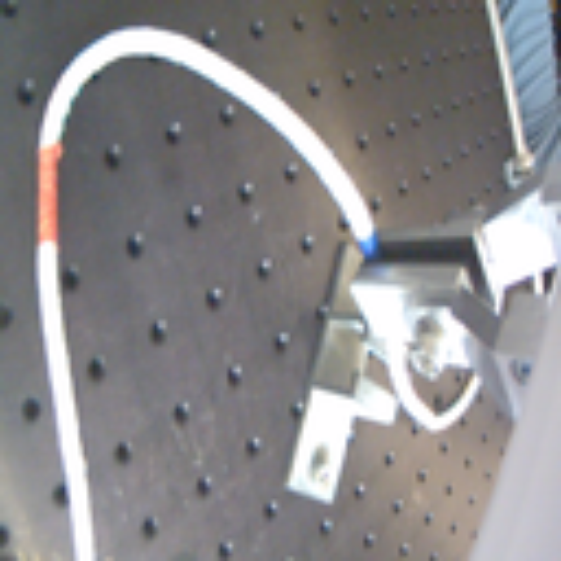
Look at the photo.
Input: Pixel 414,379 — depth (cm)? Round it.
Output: 25
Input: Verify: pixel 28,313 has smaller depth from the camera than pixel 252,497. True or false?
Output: True.
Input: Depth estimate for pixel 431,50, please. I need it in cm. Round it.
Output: 27
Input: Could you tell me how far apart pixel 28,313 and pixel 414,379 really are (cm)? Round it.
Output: 20
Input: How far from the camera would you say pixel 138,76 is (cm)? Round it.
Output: 16
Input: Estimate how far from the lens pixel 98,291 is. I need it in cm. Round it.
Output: 15
